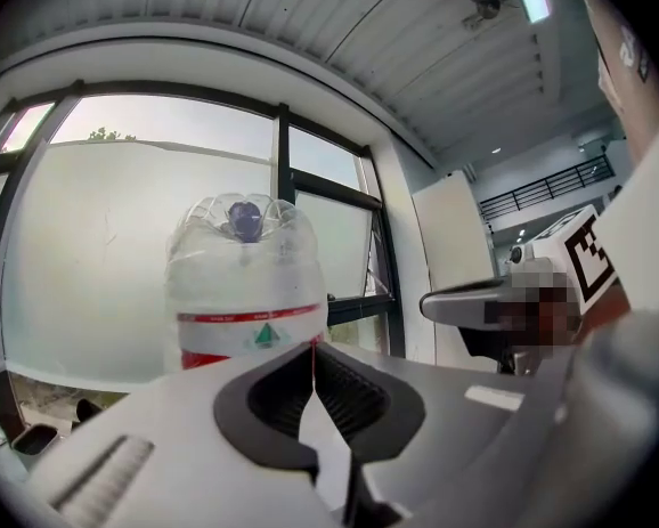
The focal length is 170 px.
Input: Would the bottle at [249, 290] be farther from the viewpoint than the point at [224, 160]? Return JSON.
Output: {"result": false}
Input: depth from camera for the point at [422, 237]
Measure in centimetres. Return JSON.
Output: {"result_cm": 121.0}
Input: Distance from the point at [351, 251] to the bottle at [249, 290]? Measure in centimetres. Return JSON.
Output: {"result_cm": 113.5}
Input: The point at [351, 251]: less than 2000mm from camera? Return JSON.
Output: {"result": true}
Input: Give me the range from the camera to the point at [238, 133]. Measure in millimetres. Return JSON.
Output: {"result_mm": 873}
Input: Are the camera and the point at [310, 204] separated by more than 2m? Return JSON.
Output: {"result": false}
